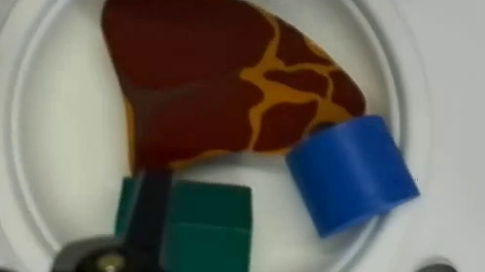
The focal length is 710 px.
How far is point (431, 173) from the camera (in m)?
0.250
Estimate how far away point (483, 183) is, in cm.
25.2
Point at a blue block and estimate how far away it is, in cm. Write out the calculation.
Position in the image: (345, 164)
Edges: (302, 195), (399, 150)
Size in pixels = √((399 - 302)² + (195 - 150)²) = 107 px
Real size ≈ 3.4 cm
Distance from the camera = focal length × real size / size in pixels = 710 × 3.4 / 107 = 22.6 cm
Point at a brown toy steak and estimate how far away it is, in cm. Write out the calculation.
Position in the image: (232, 84)
Edges: (119, 81), (324, 53)
Size in pixels = √((324 - 119)² + (81 - 53)²) = 207 px
Real size ≈ 6.9 cm
Distance from the camera = focal length × real size / size in pixels = 710 × 6.9 / 207 = 23.7 cm
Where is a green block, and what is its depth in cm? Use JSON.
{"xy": [207, 247], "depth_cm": 20.8}
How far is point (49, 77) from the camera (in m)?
0.242
